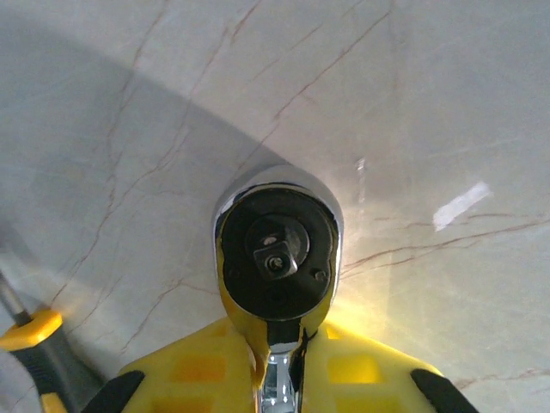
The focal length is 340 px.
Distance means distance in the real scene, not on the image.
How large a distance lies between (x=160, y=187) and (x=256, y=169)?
0.025 meters

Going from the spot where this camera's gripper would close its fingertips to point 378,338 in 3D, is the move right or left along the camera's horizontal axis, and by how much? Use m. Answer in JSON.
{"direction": "right", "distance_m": 0.028}

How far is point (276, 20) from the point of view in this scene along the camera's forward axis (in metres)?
0.066

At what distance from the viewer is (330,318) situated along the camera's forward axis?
0.090 meters

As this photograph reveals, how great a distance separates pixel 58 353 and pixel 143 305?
31mm

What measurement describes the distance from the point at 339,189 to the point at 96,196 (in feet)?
0.203

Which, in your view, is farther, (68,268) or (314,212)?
(68,268)

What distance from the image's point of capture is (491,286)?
3.14 inches

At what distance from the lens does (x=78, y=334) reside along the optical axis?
108 millimetres

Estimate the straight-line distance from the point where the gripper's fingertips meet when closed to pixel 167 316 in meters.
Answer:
0.033

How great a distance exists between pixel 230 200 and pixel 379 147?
3.4 cm

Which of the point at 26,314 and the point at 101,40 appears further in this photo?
the point at 26,314

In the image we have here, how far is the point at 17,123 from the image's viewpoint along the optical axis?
0.083m

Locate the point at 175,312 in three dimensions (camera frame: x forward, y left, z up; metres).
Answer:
(0.098, 0.028, -0.031)

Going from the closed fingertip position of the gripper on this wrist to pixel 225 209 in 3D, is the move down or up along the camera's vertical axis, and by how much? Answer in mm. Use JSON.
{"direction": "up", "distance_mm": 35}

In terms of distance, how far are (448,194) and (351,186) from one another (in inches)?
0.82

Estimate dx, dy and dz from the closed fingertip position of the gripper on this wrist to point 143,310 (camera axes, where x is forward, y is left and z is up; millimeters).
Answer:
(7, 40, 5)

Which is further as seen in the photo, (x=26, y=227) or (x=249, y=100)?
(x=26, y=227)

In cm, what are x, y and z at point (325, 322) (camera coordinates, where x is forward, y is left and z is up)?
(8.4, -1.4, -2.9)

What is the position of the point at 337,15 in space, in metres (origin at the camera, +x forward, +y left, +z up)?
(0.064, -0.013, 0.037)

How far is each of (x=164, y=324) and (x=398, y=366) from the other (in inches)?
2.66

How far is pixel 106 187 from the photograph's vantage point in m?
0.086

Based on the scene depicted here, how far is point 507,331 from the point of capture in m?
0.084

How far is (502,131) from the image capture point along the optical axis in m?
0.067

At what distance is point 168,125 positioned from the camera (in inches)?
3.04
